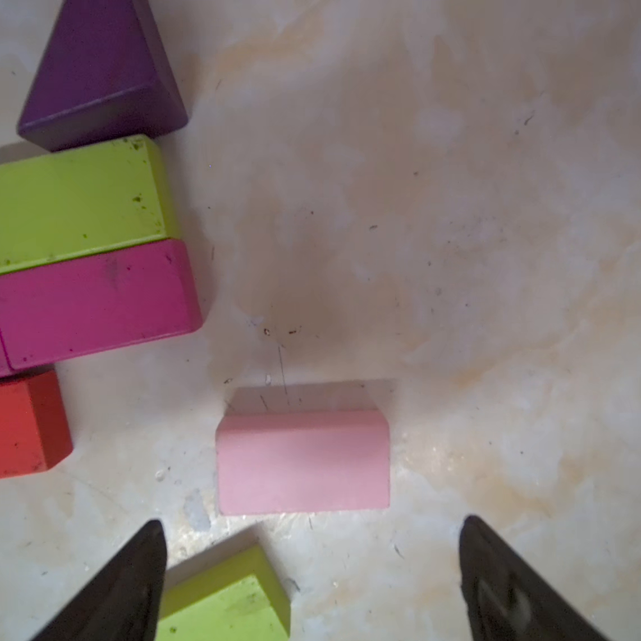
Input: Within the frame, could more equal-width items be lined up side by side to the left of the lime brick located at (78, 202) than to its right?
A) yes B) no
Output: B) no
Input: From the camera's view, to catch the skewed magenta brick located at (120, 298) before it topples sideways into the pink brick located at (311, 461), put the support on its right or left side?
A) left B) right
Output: B) right
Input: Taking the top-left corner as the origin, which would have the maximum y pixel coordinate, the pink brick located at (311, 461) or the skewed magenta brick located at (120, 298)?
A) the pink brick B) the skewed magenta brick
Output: A) the pink brick
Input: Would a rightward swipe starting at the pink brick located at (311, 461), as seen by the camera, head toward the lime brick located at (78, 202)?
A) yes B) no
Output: B) no
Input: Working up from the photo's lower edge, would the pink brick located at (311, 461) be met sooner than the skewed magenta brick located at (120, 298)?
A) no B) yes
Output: B) yes
